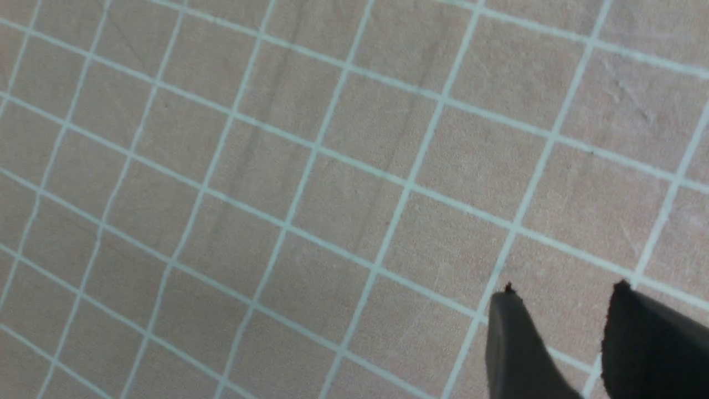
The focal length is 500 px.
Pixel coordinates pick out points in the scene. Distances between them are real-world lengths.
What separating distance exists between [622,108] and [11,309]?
1.076ft

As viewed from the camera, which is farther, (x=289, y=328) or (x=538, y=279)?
(x=289, y=328)

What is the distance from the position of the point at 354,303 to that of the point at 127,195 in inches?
5.41

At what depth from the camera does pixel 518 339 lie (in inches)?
3.59

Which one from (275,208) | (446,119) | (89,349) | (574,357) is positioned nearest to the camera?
(574,357)

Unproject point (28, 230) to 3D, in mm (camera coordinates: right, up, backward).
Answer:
(-190, -12, -285)

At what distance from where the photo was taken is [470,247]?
21.4 centimetres

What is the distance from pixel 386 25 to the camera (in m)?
0.231

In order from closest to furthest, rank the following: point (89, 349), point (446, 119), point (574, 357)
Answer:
1. point (574, 357)
2. point (446, 119)
3. point (89, 349)

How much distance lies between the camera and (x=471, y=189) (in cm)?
21.5

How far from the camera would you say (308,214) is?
237mm

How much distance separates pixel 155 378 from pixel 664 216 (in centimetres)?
24.2

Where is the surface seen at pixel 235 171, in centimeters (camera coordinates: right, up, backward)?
(-6.4, 1.9, -25.0)

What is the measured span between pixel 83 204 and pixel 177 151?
6.5cm

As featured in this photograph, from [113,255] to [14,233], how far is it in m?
0.072

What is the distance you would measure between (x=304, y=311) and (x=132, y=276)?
0.321 feet

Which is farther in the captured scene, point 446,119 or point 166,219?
point 166,219

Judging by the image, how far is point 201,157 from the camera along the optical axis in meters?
0.256

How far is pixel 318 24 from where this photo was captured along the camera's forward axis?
241 mm

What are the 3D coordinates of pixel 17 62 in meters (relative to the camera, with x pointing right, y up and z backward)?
(-0.205, 0.086, -0.296)

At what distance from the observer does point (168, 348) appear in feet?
0.831

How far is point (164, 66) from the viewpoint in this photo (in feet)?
0.871

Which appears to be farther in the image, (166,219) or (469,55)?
(166,219)
